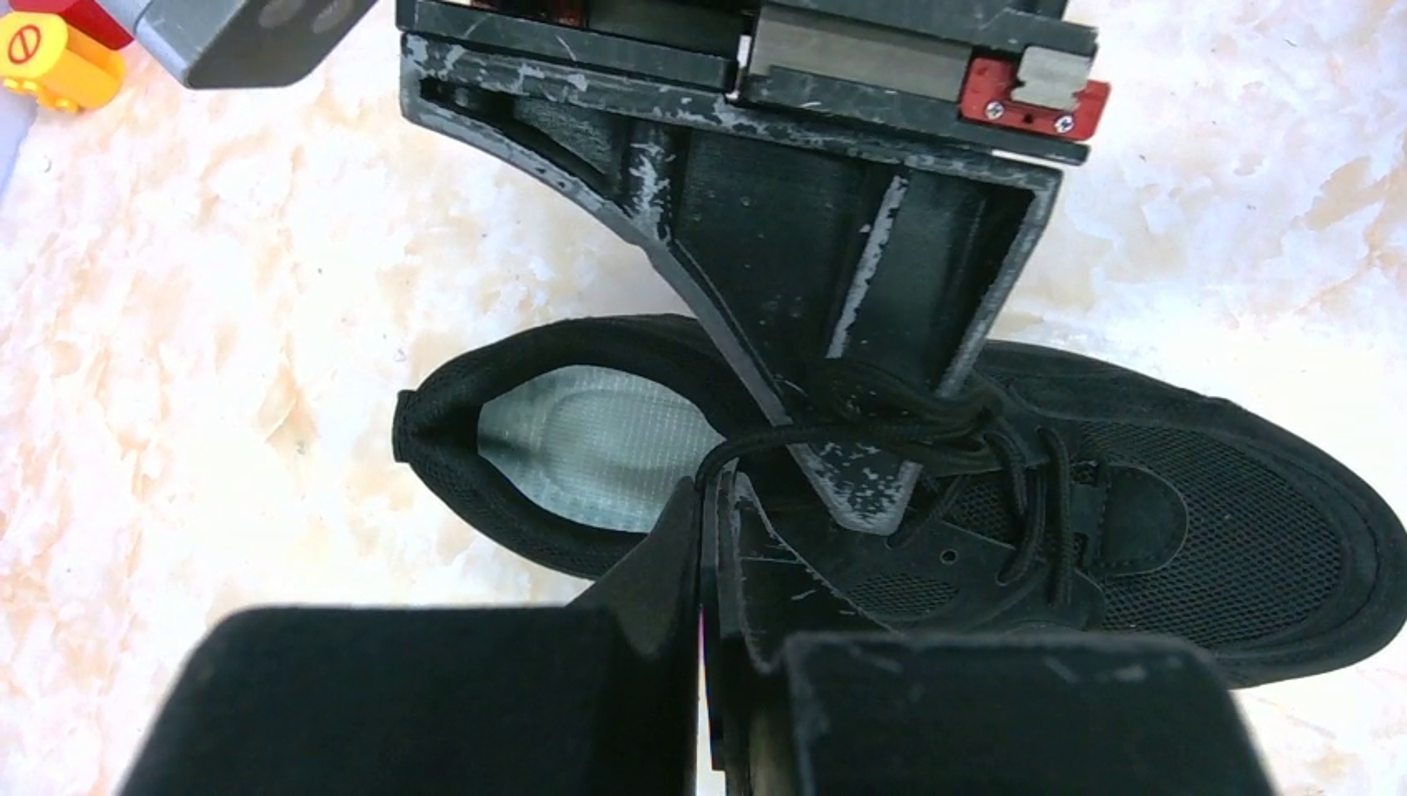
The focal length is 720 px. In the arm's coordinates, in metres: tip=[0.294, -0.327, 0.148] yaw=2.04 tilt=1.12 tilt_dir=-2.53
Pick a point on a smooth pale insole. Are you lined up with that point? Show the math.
Smooth pale insole: pixel (593, 435)
Where the gripper would land if lowered straight down: (815, 526)
Error right in the picture ≈ -0.065 m
Error up in the picture ≈ 0.029 m
Picture right, in the arm's axes = (cos(yaw), sin(yaw)) = (cos(2.04), sin(2.04)) = (-0.452, 0.892)
Picture up, in the arm's axes = (-sin(yaw), cos(yaw)) = (-0.892, -0.452)
Move = error right * picture right + error up * picture up = -0.065 * (-0.452, 0.892) + 0.029 * (-0.892, -0.452) = (0.004, -0.071) m
Goal = tip + move = (0.294, -0.327) + (0.004, -0.071) = (0.298, -0.398) m
Distance to move = sqrt(0.004^2 + (-0.071)^2) = 0.071 m
Lined up (within 0.02 m)? 0.071 >= 0.02, so no
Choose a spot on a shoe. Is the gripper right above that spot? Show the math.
Shoe: pixel (1125, 509)
Where the gripper would land if lowered straight down: (815, 526)
Error right in the picture ≈ 0.090 m
Error up in the picture ≈ -0.002 m
Picture right, in the arm's axes = (cos(yaw), sin(yaw)) = (cos(2.04), sin(2.04)) = (-0.452, 0.892)
Picture up, in the arm's axes = (-sin(yaw), cos(yaw)) = (-0.892, -0.452)
Move = error right * picture right + error up * picture up = 0.090 * (-0.452, 0.892) + (-0.002) * (-0.892, -0.452) = (-0.039, 0.081) m
Goal = tip + move = (0.294, -0.327) + (-0.039, 0.081) = (0.255, -0.246) m
Distance to move = sqrt((-0.039)^2 + 0.081^2) = 0.090 m
Lined up (within 0.02 m)? 0.090 >= 0.02, so no
